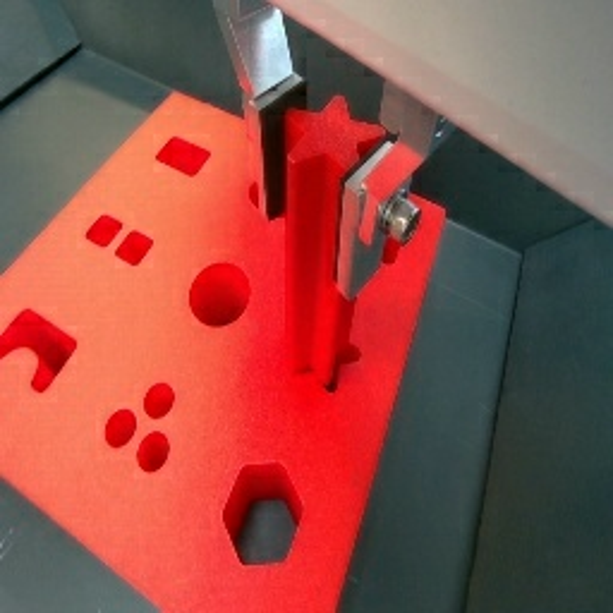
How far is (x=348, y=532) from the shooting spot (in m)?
0.166

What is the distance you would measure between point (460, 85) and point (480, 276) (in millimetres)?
255

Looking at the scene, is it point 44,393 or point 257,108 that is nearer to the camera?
point 257,108

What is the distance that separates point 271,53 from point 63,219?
18.7cm

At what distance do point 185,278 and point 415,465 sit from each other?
165mm

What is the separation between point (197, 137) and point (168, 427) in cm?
17.1

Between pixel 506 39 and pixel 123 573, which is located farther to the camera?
pixel 123 573

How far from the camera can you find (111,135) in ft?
1.179

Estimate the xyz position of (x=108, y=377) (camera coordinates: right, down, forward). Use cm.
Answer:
(-10.0, 2.8, 19.5)

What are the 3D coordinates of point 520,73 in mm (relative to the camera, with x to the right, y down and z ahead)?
(37, -29, 61)

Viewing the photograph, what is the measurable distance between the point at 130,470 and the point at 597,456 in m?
0.232

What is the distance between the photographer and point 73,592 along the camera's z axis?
19.5cm

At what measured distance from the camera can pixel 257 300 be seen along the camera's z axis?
0.718 feet

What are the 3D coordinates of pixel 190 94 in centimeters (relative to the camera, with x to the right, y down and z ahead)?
(-11.4, -16.6, 38.8)

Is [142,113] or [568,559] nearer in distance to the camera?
[568,559]

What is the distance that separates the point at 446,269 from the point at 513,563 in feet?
0.536

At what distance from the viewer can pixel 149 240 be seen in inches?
9.38

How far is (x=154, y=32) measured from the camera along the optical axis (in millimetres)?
374

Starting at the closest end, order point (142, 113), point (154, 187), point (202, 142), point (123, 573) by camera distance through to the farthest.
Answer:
point (123, 573) → point (154, 187) → point (202, 142) → point (142, 113)

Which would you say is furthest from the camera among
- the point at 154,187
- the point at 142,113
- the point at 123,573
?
the point at 142,113

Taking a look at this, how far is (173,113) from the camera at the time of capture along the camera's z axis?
0.293 meters

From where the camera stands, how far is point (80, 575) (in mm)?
199

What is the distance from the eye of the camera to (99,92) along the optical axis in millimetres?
389
